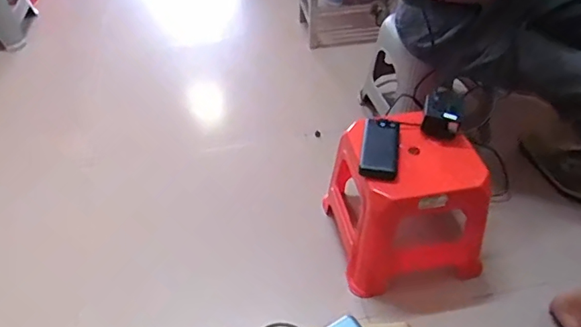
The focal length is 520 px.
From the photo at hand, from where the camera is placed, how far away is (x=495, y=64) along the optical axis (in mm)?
1086

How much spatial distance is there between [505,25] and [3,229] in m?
1.160

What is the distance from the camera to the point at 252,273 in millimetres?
1204

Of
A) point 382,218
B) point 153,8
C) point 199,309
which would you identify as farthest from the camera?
point 153,8

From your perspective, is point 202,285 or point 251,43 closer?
point 202,285

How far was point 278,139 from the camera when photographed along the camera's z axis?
1.462m

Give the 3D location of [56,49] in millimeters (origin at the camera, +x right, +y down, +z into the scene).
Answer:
(-858, -416, 1912)

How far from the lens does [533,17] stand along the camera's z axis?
4.096 ft

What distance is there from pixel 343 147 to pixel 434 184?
210 millimetres

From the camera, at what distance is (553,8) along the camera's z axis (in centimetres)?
122.1

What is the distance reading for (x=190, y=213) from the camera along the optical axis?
4.287ft

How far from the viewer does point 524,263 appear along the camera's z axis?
3.744 feet

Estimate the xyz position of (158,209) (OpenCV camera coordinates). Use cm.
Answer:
(-32.6, 11.4, 129.3)

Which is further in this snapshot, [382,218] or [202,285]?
[202,285]

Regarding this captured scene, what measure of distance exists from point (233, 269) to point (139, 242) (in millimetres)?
236

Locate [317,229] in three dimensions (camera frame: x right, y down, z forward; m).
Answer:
(0.061, 0.153, 1.211)

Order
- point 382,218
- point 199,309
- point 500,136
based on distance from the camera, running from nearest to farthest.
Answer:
point 382,218
point 199,309
point 500,136

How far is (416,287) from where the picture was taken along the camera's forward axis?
1098 millimetres

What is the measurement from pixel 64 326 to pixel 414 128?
84.0cm

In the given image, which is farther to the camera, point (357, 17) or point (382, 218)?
point (357, 17)

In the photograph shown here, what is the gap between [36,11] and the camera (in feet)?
5.918

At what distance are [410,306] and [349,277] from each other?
0.460 ft

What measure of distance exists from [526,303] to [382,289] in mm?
311
